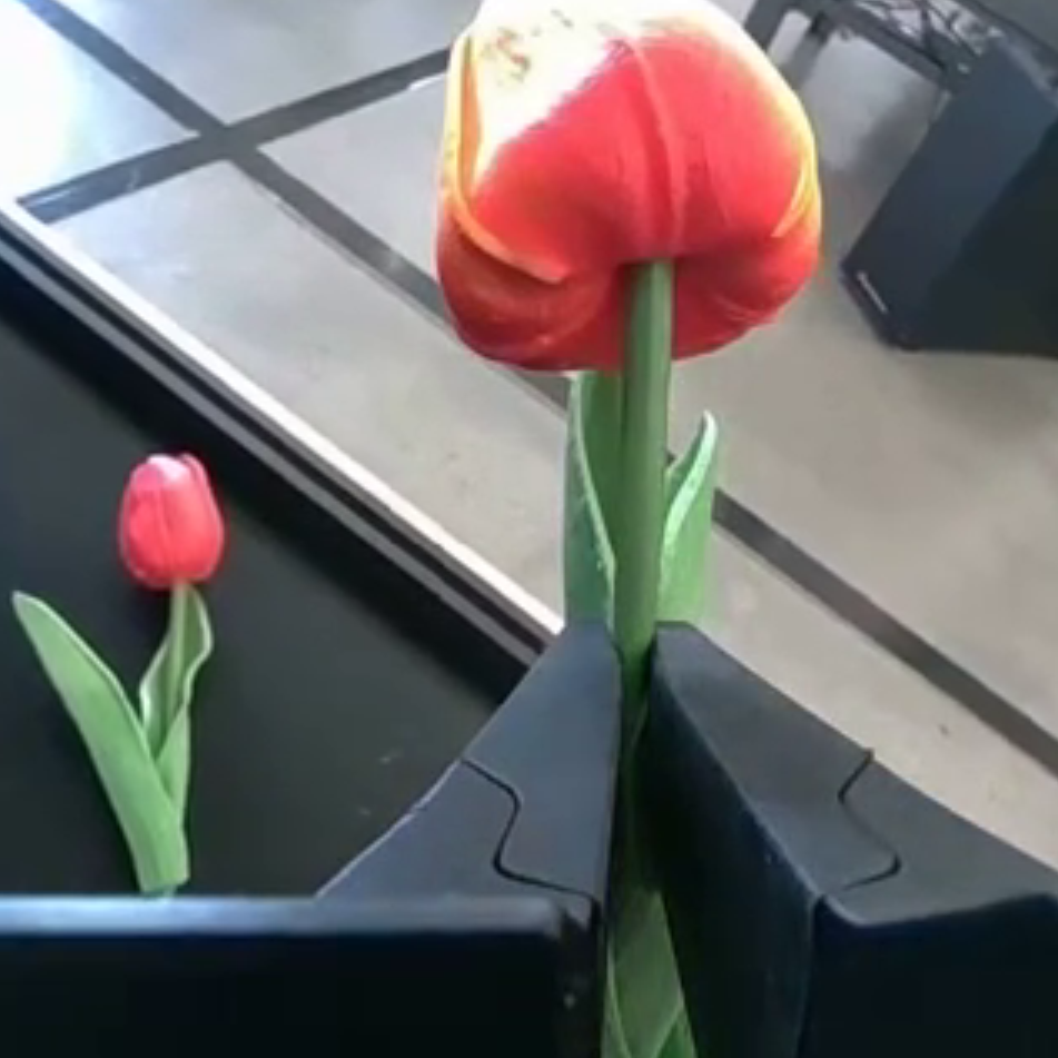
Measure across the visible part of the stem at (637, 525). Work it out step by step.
Real size ~ 4.3 cm
Opposite edges: (628, 742), (648, 265)
Size in the image = sqrt((648 - 628)**2 + (742 - 265)**2) = 477 px
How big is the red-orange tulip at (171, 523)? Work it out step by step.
Real size ~ 4.3 cm
Opposite edges: (171, 458), (171, 585)
Size in the image = 585 - 458 = 127 px
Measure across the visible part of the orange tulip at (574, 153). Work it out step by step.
Real size ~ 3.4 cm
Opposite edges: (445, 153), (812, 153)
Size in the image = 812 - 445 = 367 px
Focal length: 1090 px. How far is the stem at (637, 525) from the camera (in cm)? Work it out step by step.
Distance = focal length * real size / size in the image = 1090 * 4.3 / 477 = 9.8 cm
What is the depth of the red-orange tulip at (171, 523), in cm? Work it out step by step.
Distance = focal length * real size / size in the image = 1090 * 4.3 / 127 = 36.9 cm
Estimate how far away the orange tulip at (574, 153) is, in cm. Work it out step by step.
Distance = focal length * real size / size in the image = 1090 * 3.4 / 367 = 10.1 cm
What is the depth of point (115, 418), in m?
0.416
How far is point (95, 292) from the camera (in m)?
0.431
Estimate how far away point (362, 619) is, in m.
0.396
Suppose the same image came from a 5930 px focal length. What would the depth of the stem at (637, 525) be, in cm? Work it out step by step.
Distance = focal length * real size / size in the image = 5930 * 4.3 / 477 = 53.5 cm
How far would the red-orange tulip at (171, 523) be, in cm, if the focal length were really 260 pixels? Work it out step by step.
Distance = focal length * real size / size in the image = 260 * 4.3 / 127 = 8.8 cm
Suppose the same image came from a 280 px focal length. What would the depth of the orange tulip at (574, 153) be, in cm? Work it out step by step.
Distance = focal length * real size / size in the image = 280 * 3.4 / 367 = 2.6 cm
